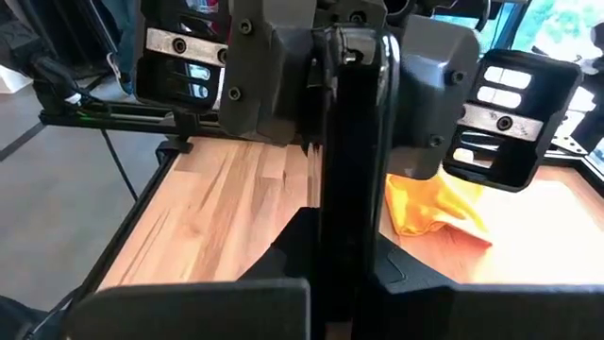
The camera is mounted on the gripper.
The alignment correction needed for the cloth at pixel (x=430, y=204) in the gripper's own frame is 17.3 cm right and 14.5 cm down.
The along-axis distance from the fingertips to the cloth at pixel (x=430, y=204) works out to 30.0 cm.
